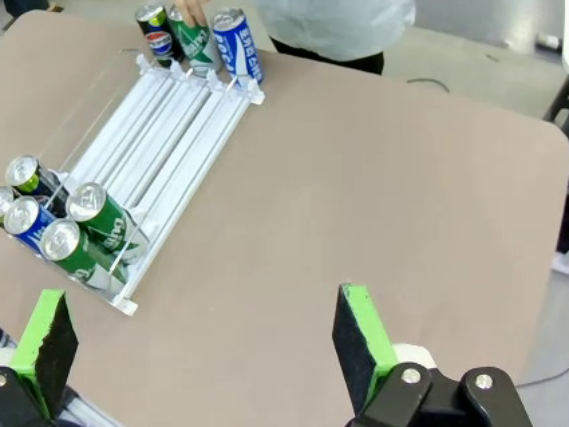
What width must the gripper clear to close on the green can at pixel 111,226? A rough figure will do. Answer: Approx. 0.05 m
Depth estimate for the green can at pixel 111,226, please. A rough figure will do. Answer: Approx. 0.56 m
